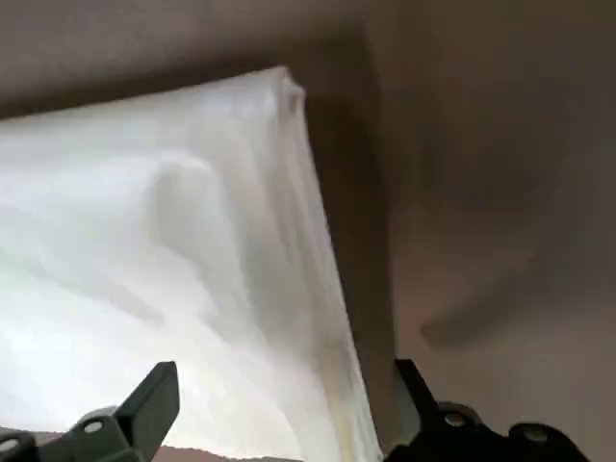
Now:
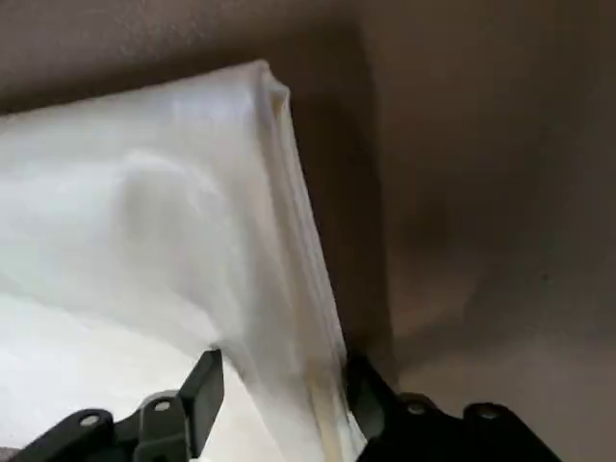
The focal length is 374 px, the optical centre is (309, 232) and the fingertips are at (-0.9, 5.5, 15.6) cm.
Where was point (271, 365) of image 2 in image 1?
[280, 340]
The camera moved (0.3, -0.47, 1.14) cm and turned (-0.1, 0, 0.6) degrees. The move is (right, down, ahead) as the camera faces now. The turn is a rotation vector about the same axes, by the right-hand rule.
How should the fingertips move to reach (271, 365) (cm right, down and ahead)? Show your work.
In image 1: (280, 340)
Lens distortion: small
Corrected for the turn = (280, 340) rotated by (0.1, 0, -0.6) degrees = (281, 340)
Parallax in y = 340 - 365 = -25 px
Pixels from centre = 340 - 232 = 108 px
Depth = (focal length × move down - pixels from centre × move ahead) / parallax = (374 × (-0.47) - 108 × 1.14) / (-25) = (-175.78 - 123.12) / (-25) = -298.9 / (-25) = 12.0 cm
Right of the camera = (x - centre x) × depth / focal length = (271 - 309) × 12.0 / 374 = -1.2 cm
Down from the camera = (y - centre y) × depth / focal length = (365 - 232) × 12.0 / 374 = 4.3 cm
From the fingertips = (right, down, depth) - fingertips = (-1.2, 4.3, 12.0) - (-0.9, 5.5, 15.6) = (-0.3, -1.2, -3.6) cm
Between the fingers? maybe
